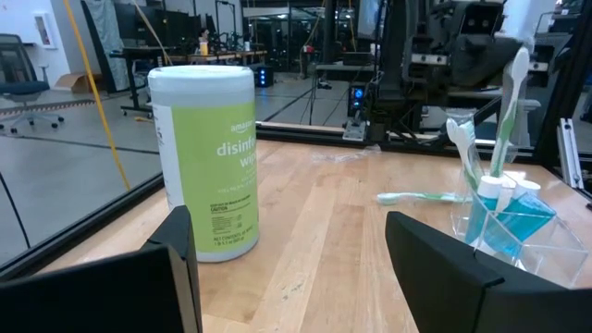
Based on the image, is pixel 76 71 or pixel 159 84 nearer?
pixel 159 84

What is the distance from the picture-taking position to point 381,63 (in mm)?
666

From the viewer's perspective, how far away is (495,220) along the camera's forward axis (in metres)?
0.313

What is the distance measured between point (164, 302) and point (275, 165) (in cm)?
57.9

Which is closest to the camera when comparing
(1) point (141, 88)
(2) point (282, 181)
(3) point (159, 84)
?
(3) point (159, 84)

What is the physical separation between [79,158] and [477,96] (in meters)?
3.289

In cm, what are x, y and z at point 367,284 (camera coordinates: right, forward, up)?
(7.5, 32.4, -12.4)

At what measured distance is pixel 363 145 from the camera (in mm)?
735

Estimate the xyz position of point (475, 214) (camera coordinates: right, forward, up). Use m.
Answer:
(0.207, 0.347, -0.052)

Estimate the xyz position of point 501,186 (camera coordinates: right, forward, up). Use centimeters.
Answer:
(22.9, 33.5, -1.9)

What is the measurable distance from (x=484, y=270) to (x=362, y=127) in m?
0.767

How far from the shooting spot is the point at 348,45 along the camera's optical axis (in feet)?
4.546

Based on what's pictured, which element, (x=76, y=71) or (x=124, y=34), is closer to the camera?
(x=124, y=34)

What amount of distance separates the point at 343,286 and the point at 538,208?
0.725 ft

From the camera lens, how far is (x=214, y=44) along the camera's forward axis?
4.704 metres

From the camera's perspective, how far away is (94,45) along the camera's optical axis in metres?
4.996

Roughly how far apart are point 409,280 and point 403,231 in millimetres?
15

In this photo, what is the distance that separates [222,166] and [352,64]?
1159mm

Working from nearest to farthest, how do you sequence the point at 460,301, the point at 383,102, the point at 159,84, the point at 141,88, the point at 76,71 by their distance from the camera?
the point at 460,301
the point at 159,84
the point at 383,102
the point at 141,88
the point at 76,71

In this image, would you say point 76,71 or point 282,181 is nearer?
point 282,181

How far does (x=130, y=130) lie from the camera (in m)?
3.696

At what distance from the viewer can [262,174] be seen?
58.6 cm

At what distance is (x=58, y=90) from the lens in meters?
5.296
